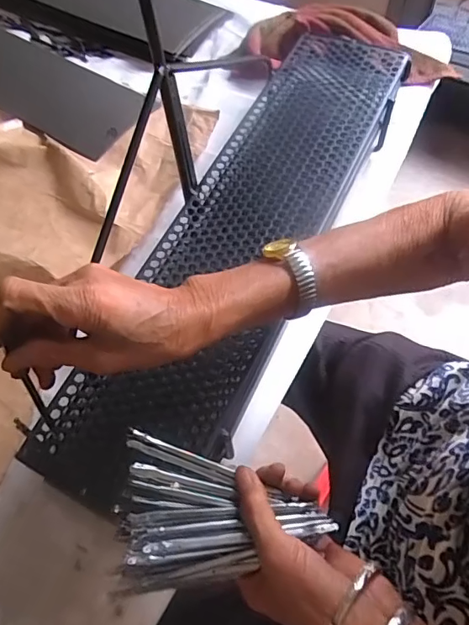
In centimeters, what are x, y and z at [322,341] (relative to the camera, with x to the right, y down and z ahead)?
(10.6, 3.4, 58.9)

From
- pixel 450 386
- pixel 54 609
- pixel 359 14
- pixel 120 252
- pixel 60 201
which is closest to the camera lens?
pixel 54 609

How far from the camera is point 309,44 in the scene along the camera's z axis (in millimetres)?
630

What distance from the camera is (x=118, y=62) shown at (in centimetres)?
77.1

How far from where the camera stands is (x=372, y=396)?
546 millimetres

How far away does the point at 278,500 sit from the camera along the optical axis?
1.195 ft

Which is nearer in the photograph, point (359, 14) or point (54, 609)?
point (54, 609)

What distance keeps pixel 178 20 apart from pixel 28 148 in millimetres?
409

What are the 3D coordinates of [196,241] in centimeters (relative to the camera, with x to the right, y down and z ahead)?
(-3.9, -7.3, 48.7)

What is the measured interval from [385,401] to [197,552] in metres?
0.290

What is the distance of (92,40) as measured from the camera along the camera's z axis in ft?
2.666

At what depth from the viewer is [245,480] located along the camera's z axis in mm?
348

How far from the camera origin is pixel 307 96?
0.578 meters

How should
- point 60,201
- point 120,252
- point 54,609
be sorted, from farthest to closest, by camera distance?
point 60,201
point 120,252
point 54,609

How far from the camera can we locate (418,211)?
1.264 feet

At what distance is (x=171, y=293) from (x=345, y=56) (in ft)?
1.542

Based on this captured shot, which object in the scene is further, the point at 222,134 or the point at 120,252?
the point at 222,134

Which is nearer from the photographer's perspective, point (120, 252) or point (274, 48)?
point (120, 252)

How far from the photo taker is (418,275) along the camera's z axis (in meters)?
0.385

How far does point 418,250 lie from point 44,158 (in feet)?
1.731

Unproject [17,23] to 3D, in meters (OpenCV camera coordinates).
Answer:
(-0.398, -0.531, 0.843)

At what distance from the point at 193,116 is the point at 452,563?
1.976ft

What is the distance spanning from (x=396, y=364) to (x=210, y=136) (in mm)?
388
